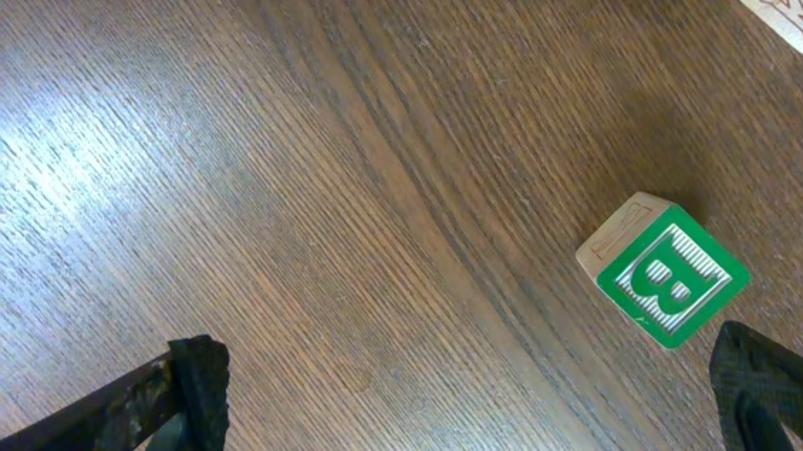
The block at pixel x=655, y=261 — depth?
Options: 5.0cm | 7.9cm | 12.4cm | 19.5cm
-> 12.4cm
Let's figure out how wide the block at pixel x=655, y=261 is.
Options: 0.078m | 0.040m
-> 0.040m
